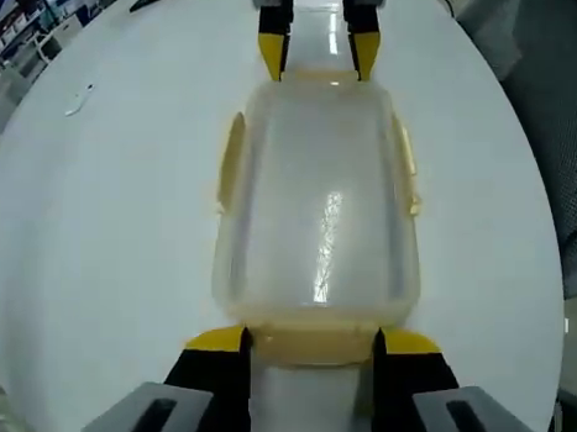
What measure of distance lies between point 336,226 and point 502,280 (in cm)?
12.5

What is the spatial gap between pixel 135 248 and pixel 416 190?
0.209 m

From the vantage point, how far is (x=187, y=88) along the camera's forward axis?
0.237 meters

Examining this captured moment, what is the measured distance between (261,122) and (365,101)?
8.1cm

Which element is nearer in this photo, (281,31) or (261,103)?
(281,31)

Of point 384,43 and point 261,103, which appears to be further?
point 384,43

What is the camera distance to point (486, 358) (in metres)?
0.114

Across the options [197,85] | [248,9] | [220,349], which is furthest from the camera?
[248,9]

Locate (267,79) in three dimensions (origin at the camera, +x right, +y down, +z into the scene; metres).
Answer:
(-0.022, -0.128, 0.224)

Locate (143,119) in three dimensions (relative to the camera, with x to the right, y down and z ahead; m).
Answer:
(-0.152, -0.098, 0.228)

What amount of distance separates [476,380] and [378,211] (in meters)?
0.133

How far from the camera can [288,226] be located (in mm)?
149

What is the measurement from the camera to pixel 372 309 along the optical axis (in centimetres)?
12.4

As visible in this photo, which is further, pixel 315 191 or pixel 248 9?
pixel 248 9

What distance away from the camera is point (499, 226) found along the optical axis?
0.145 metres

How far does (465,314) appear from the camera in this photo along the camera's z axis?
12.8cm

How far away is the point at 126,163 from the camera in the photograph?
0.208 m

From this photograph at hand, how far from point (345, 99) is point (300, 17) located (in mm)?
199

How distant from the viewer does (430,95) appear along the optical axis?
19.8 cm

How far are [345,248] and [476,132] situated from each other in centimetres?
16.5

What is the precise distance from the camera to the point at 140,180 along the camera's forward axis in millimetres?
197

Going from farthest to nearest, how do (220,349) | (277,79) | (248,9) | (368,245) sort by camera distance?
(248,9), (277,79), (368,245), (220,349)

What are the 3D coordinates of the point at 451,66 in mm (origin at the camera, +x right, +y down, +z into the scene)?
(179, -169, 215)
